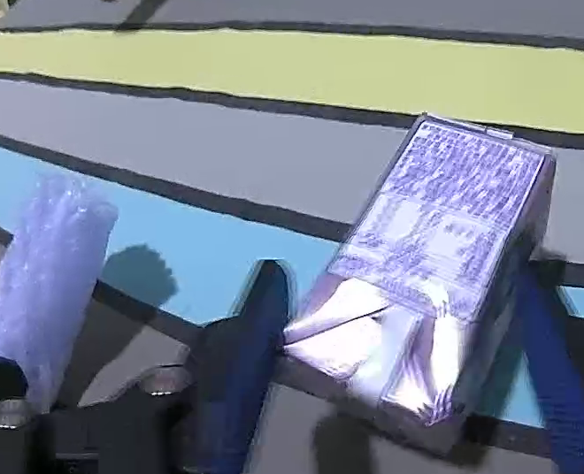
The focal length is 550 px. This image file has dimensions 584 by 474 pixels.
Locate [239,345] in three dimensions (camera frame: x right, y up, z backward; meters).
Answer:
(-0.010, -0.019, -0.095)

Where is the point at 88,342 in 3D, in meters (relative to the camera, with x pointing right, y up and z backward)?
(-0.080, -0.043, -0.200)

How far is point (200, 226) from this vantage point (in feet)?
0.69

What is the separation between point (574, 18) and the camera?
195 mm

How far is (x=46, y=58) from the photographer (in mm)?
342

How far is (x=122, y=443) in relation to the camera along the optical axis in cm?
7.4

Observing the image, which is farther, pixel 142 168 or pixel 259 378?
pixel 142 168

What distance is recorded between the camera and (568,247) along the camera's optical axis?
0.494 ft

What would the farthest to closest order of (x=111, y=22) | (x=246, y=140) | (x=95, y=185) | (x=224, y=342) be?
(x=111, y=22) > (x=95, y=185) > (x=246, y=140) > (x=224, y=342)

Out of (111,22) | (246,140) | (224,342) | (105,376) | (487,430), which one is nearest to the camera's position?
(224,342)

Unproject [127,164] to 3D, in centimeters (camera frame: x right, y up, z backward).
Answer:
(-7.7, 3.1, -24.6)

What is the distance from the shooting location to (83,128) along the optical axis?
10.86 inches

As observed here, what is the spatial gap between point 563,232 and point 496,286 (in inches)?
2.45

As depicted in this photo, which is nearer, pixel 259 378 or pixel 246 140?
pixel 259 378

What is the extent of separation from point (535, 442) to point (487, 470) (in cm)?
1.5

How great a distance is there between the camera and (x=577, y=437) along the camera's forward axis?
0.237 ft

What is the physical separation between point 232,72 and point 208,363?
0.19 meters

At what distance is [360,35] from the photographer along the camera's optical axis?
23.6 centimetres

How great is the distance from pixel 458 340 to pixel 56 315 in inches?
5.03

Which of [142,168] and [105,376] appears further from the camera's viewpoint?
[142,168]

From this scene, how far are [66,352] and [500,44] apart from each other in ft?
0.68

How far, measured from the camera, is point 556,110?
0.18 meters

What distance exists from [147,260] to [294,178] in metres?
0.07
